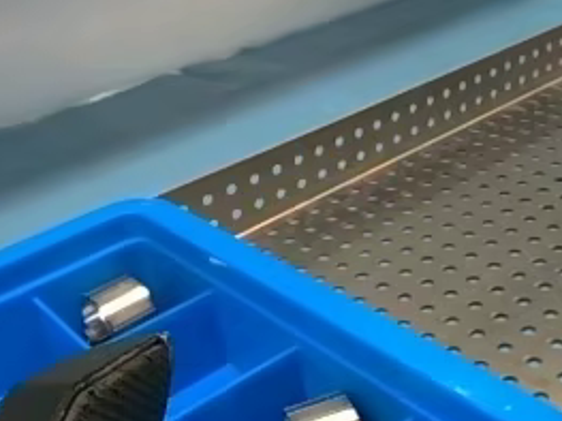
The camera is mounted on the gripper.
Question: depth from camera for the point at 404,370
A) 23.7 cm B) 49.8 cm
Answer: A

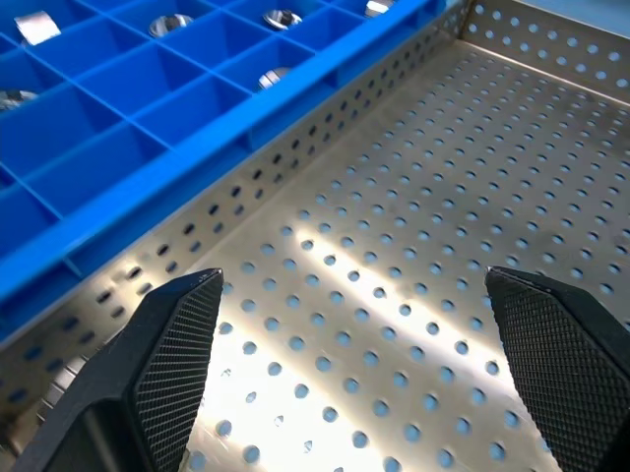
Question: depth from camera for the point at 150,107
A) 9.7 cm B) 6.4 cm C) 22.0 cm D) 14.6 cm
Answer: C

